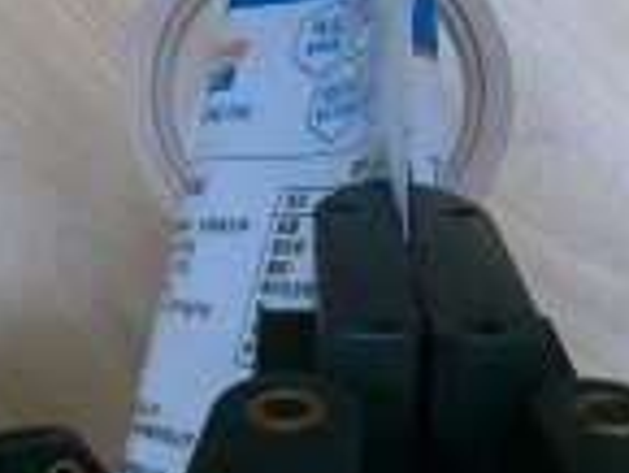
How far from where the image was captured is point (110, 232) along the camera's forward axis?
0.280 m

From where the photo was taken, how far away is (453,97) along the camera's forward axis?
19.6 cm

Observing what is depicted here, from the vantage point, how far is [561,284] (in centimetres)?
28.1

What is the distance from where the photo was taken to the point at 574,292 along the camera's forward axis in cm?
28.1

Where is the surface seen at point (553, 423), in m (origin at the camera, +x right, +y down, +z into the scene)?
(0.019, 0.015, 0.074)

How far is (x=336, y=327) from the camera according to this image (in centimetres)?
8.3

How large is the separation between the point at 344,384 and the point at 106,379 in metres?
0.206

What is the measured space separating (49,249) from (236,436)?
0.220m

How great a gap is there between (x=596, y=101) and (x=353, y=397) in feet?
0.761

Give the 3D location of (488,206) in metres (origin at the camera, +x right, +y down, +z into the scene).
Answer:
(0.052, -0.009, 0.283)

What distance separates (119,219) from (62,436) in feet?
0.451

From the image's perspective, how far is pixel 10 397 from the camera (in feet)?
0.904

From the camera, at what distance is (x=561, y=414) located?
75mm

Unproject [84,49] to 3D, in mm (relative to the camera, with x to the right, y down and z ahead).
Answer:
(-69, -56, 284)

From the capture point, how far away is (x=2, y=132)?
28.2 centimetres

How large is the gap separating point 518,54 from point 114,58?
12.2cm

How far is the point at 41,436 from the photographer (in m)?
0.149
